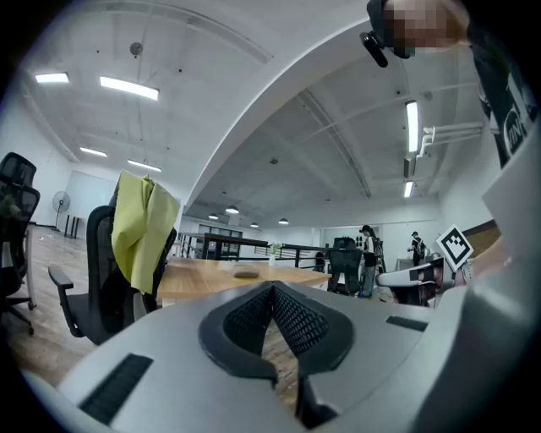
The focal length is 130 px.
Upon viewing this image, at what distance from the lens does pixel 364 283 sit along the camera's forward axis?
5.399ft

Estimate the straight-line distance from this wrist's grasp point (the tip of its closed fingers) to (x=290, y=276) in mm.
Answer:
936

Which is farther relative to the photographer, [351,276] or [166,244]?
[351,276]

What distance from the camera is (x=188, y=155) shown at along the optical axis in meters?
3.796

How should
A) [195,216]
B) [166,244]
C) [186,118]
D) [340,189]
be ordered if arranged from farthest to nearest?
[195,216]
[340,189]
[186,118]
[166,244]

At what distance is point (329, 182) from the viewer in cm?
459.8

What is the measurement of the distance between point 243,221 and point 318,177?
4.542 metres

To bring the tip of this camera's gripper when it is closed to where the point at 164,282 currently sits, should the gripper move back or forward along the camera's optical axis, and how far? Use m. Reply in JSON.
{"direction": "forward", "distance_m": 0.306}

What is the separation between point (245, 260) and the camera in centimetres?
157.3

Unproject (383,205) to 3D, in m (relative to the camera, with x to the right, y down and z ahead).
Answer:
(5.152, -0.534, 4.736)

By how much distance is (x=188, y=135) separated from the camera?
298.6 centimetres

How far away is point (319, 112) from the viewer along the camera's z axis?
78.80 inches

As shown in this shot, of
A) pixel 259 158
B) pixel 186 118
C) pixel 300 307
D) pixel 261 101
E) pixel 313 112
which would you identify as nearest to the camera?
pixel 300 307

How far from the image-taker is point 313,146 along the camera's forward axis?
306.2cm

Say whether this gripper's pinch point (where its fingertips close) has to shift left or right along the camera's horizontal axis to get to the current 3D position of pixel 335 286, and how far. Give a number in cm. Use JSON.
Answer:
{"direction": "right", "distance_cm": 97.2}

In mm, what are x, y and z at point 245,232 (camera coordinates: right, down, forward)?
(-1448, 938, 7224)

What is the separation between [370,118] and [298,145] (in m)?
1.837

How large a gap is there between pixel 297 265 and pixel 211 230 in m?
5.632

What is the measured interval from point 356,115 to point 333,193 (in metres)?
3.790

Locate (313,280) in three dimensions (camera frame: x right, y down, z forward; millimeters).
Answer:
(313, 471, 863)

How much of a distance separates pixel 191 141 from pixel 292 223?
18.418ft

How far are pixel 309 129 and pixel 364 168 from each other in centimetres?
233.5

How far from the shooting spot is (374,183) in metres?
4.090

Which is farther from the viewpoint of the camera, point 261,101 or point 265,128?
point 265,128

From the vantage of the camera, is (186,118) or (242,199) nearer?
(186,118)

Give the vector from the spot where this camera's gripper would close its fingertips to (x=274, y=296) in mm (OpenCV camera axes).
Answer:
(-5, 13, -14)

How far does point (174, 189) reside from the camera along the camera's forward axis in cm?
447.5
